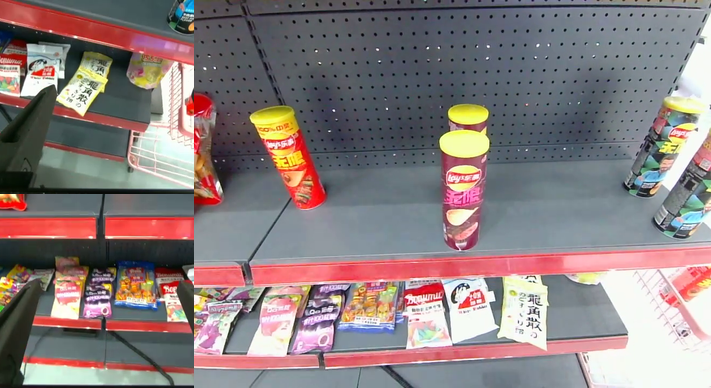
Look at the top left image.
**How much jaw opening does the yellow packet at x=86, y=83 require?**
4.7 in.

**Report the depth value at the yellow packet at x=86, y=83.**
27.7 in.

